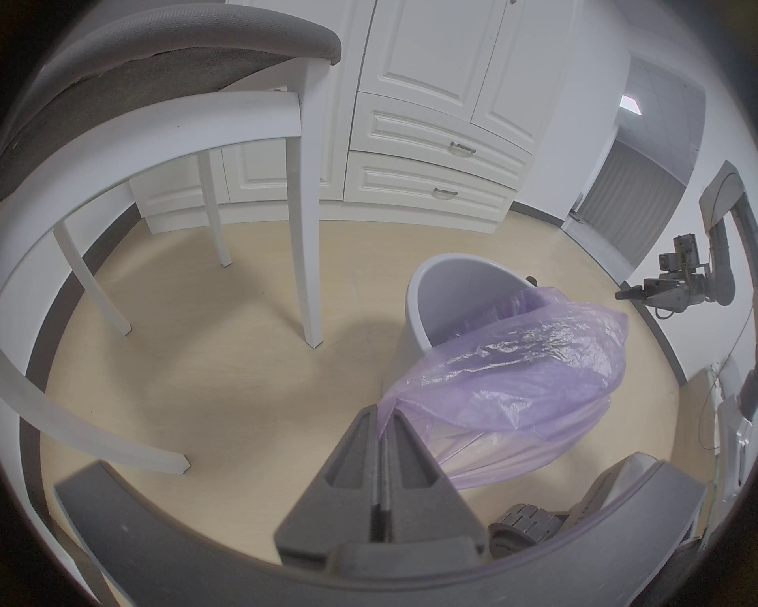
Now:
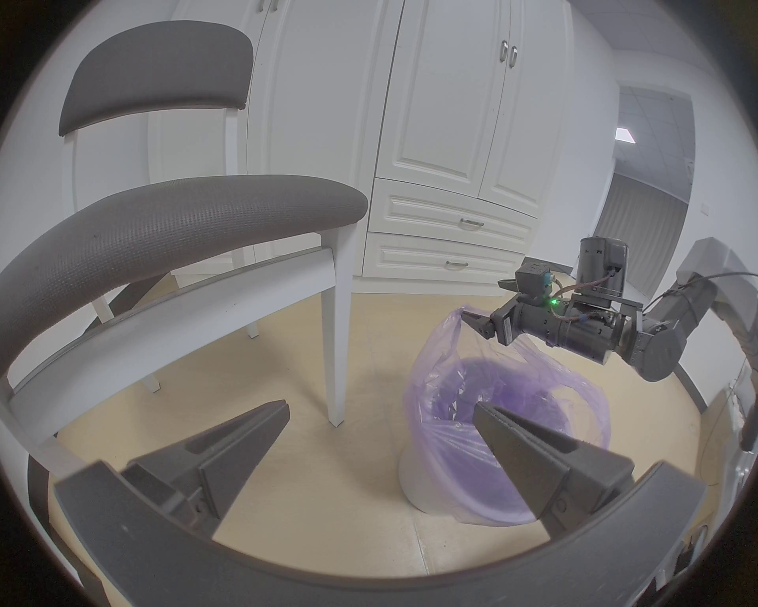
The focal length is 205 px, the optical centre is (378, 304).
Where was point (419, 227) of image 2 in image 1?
[406, 147]
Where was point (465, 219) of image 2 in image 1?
[456, 143]
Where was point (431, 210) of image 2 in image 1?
[419, 130]
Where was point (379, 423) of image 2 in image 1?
[360, 344]
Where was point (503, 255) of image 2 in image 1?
[495, 188]
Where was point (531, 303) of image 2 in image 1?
moved
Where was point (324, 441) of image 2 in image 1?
[301, 363]
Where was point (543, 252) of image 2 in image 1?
[535, 199]
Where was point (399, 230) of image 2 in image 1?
[384, 150]
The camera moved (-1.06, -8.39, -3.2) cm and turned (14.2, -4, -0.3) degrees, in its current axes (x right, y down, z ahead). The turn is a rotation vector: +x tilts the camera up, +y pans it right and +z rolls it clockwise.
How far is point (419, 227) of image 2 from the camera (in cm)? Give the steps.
In image 1: (406, 147)
Lens distortion: too large to triangulate
Estimated depth ≈ 70.5 cm
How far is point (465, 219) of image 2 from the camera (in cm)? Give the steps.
In image 1: (456, 143)
Lens distortion: too large to triangulate
Estimated depth ≈ 71.1 cm
